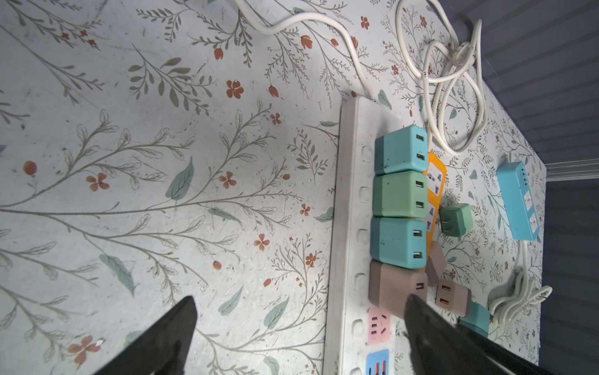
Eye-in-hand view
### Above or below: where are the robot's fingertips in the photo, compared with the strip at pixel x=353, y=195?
below

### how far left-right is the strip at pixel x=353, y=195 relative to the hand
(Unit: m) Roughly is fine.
right by 0.06

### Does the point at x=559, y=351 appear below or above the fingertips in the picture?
below

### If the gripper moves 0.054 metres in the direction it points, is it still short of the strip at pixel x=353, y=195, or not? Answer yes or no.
yes

